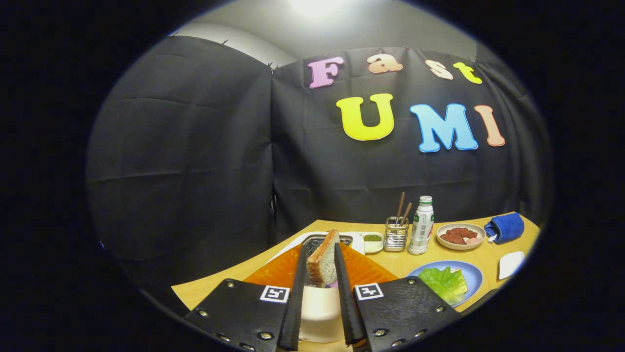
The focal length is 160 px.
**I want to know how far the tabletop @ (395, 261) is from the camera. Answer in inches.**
About 14.5 inches

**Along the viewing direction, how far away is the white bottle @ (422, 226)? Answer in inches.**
About 14.4 inches

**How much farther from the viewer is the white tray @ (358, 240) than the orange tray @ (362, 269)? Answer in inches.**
About 6.4 inches

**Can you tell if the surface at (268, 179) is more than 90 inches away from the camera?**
No

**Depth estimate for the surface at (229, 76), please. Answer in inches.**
About 25.9 inches

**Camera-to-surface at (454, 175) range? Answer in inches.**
About 23.0 inches

